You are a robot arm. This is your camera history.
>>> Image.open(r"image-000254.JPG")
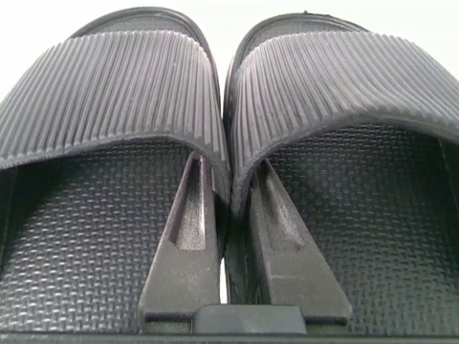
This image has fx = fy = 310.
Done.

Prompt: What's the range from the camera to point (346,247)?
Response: roughly 17.0cm

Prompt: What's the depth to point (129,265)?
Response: roughly 15.4cm

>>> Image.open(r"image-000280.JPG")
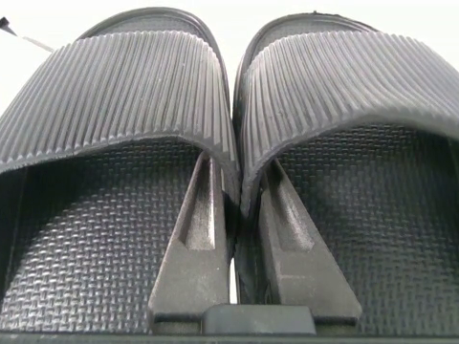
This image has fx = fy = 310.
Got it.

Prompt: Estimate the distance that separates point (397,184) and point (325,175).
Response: roughly 4.0cm

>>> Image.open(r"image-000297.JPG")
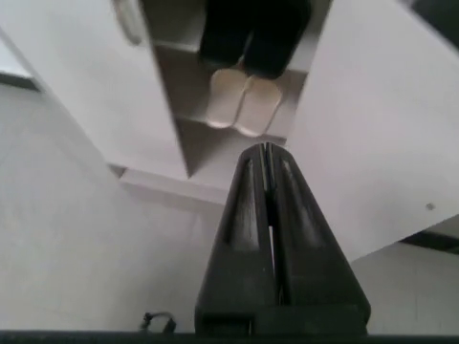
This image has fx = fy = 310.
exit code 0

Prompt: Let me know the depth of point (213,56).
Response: roughly 54.1cm

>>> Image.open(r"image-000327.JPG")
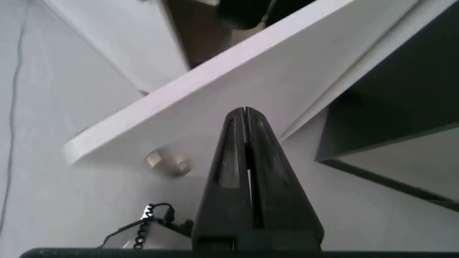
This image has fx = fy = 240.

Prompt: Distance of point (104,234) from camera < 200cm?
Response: yep

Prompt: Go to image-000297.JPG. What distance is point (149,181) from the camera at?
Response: roughly 96.1cm

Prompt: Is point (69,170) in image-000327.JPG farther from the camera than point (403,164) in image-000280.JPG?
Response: yep

